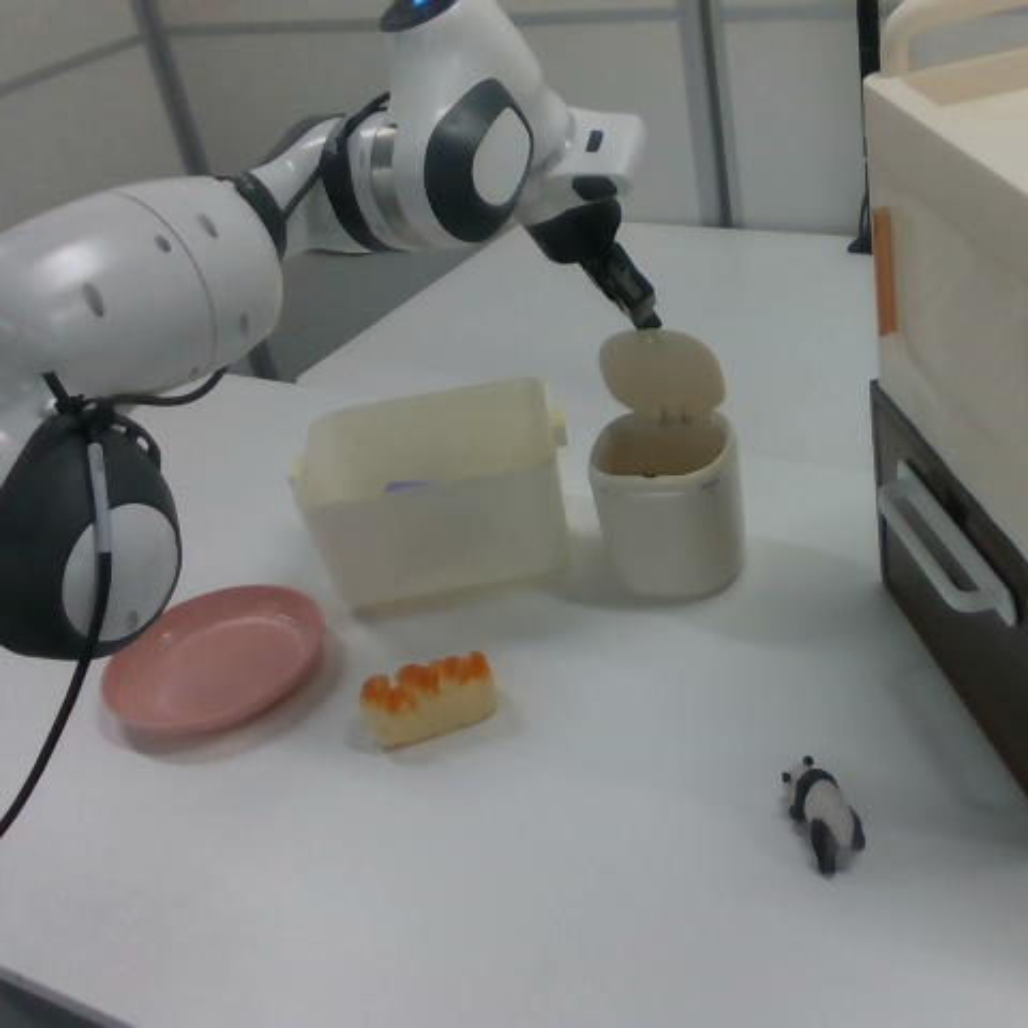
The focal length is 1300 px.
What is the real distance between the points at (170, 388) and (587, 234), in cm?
41.0
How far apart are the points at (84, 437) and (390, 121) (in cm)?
35.5
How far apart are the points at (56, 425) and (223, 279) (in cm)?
12.7
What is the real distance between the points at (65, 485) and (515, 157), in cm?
41.8
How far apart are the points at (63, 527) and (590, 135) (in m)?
0.53
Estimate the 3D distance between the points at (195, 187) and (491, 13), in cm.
28.4
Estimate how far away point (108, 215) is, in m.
0.66
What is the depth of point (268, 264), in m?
0.72
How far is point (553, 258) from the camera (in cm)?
104.8
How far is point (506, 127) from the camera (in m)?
0.89
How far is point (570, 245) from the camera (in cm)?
102.8
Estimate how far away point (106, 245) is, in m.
0.65
